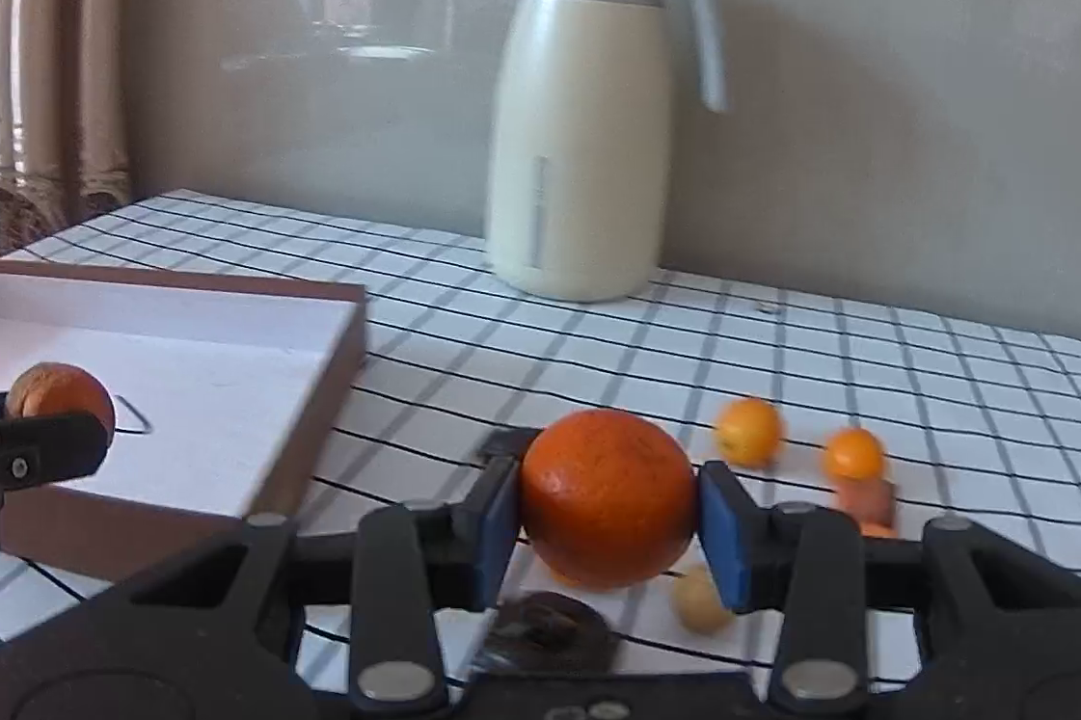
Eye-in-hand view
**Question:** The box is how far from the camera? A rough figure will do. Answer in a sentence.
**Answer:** The camera sees the box at a depth of 14 in.

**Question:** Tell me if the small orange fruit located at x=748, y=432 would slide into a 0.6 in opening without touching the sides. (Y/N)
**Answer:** N

